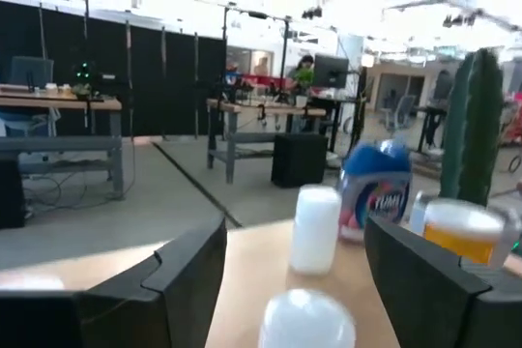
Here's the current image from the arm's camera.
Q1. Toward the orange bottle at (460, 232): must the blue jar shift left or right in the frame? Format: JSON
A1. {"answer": "right"}

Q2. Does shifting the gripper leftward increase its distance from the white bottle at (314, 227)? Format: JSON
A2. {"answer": true}

